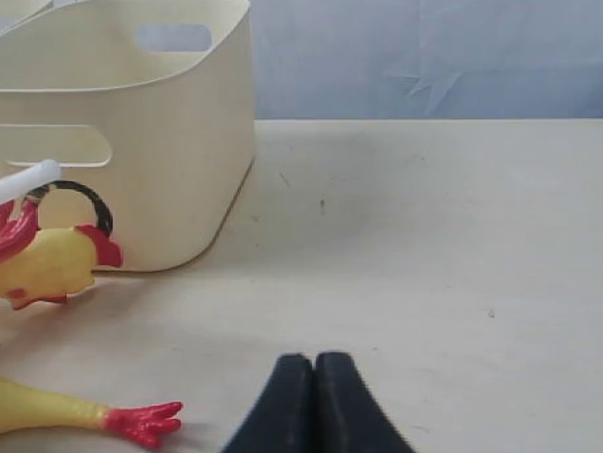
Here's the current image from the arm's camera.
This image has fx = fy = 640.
Operator: How far is the point at (266, 372) from where the picture was taken? Answer in centimetres. Answer in a sentence.
Robot: The distance between the lens and the point at (266, 372) is 37.5 cm.
Operator: Please tell me the depth of the point at (122, 418) as seen from the camera. Answer in centimetres. Answer in a sentence.
Robot: Looking through the camera, the point at (122, 418) is about 33.7 cm away.
Operator: Which one is more in the foreground, the point at (95, 34) or the point at (576, 221)? Answer in a sentence.
Robot: Of the two, the point at (95, 34) and the point at (576, 221), the one nearest the camera is the point at (576, 221).
Operator: From this vantage point, how far off is the point at (593, 8)? Answer in centimetres. Answer in a sentence.
Robot: Looking through the camera, the point at (593, 8) is about 69.3 cm away.
Operator: If I'm looking through this camera, how far away is the point at (413, 399)? Answer in centimetres. Answer in a sentence.
Robot: Measured from the camera, the point at (413, 399) is 35.0 cm away.
Operator: Tell me the distance from the camera to the point at (492, 138). Answer in centimetres. Answer in a sentence.
Robot: Measured from the camera, the point at (492, 138) is 62.5 cm away.
Operator: Could you work out the distance between the point at (576, 221) and the point at (95, 34)? Answer in centimetres. Answer in a sentence.
Robot: Measured point to point, the point at (576, 221) and the point at (95, 34) are 45.3 cm apart.
